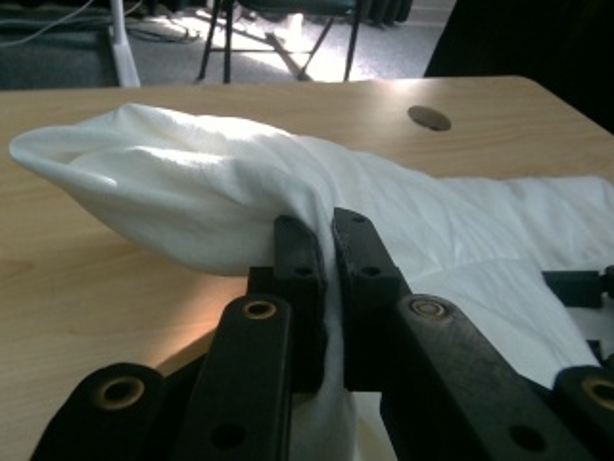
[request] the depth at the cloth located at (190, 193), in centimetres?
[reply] approximately 11.5 cm
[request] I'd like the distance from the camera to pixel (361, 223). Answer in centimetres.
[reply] approximately 10.1 cm
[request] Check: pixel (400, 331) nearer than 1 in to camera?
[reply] no
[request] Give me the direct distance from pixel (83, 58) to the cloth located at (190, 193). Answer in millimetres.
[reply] approximately 1795 mm
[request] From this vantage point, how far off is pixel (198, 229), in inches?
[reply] approximately 4.8 in
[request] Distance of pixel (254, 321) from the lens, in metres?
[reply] approximately 0.069 m
